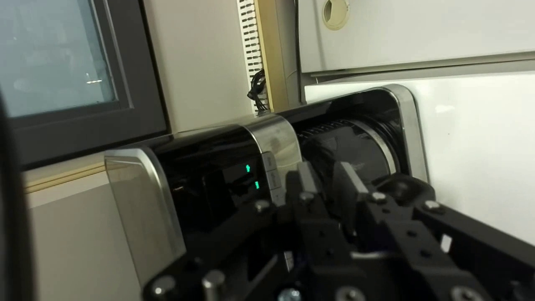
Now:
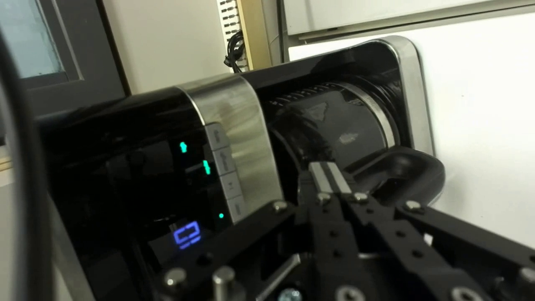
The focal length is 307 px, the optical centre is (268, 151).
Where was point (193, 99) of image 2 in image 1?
[253, 134]
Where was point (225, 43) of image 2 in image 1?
[249, 78]
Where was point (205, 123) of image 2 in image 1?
[261, 151]
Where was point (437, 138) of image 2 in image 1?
[430, 166]
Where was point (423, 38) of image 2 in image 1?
[418, 86]
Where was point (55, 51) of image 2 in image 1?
[111, 84]
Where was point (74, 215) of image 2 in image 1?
[182, 210]
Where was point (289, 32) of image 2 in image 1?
[303, 70]
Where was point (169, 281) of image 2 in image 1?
on the gripper
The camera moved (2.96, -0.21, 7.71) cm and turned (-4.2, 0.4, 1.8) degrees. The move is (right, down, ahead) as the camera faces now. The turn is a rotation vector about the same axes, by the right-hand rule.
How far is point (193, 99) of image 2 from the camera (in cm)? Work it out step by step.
Same point in image 1: (253, 134)
Lens distortion: small
Without the rotation = (253, 134) rotated by (4.2, -0.4, -1.8) degrees = (250, 112)
Disparity in x = 250 - 193 = 57 px
Pixels from centre = 250 - 268 = -18 px
Depth = (focal length * move right - pixels from centre * move ahead) / disparity = (307 * 2.96 - (-18) * 7.71) / 57 = (908.72 - (-138.78)) / 57 = 1047.5 / 57 = 18.4 cm
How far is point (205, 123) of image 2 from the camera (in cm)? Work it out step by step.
Same point in image 1: (261, 151)
Lens distortion: small
Without the rotation = (261, 151) rotated by (4.2, -0.4, -1.8) degrees = (258, 129)
Disparity in x = 258 - 205 = 53 px
Pixels from centre = 258 - 268 = -10 px
Depth = (focal length * move right - pixels from centre * move ahead) / disparity = (307 * 2.96 - (-10) * 7.71) / 53 = (908.72 - (-77.1)) / 53 = 985.82 / 53 = 18.6 cm
